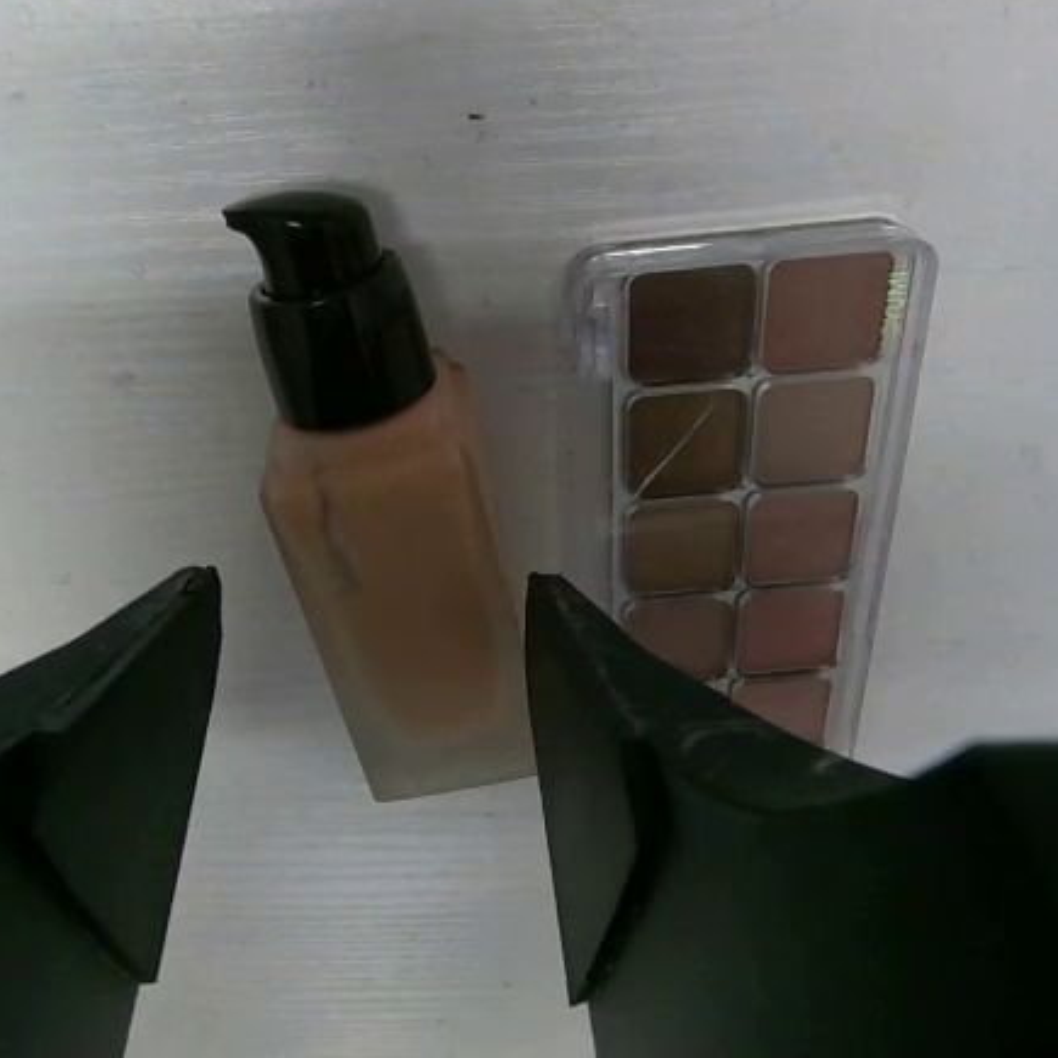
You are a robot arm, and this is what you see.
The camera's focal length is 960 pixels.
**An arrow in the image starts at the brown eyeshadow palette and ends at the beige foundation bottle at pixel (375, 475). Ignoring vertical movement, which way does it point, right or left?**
left

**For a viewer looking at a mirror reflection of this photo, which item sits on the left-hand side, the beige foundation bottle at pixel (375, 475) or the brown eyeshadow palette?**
the brown eyeshadow palette

